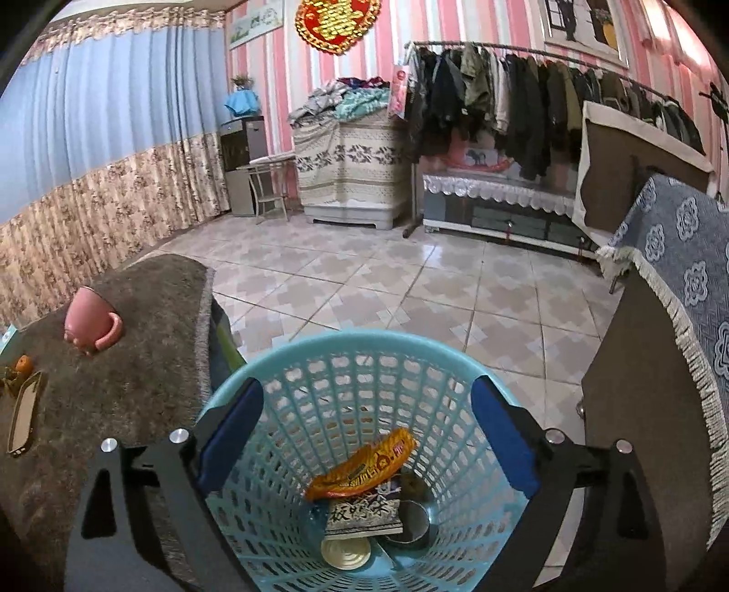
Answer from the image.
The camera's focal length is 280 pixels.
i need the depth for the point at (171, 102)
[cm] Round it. 168 cm
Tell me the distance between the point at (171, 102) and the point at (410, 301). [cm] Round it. 281 cm
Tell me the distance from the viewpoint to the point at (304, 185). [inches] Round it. 78 in
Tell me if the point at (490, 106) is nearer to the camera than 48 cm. No
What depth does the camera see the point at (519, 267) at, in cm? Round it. 142 cm
